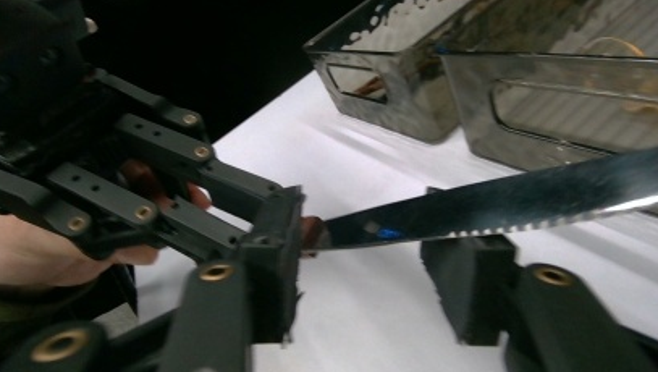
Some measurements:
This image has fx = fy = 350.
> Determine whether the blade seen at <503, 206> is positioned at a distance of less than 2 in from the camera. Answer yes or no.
No
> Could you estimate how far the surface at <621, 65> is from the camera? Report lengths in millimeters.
123 mm
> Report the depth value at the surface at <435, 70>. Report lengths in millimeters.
231 mm
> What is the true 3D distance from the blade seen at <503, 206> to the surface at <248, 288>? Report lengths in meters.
0.052 m
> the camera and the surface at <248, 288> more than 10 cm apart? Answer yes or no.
No
